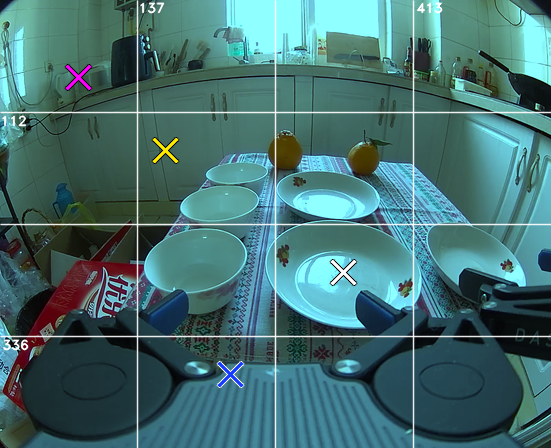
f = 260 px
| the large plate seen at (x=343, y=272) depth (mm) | 304 |
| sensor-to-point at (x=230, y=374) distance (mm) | 54 |
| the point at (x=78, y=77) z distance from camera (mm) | 1066 |
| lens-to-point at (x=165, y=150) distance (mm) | 1291 |
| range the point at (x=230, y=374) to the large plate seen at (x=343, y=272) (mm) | 268 |
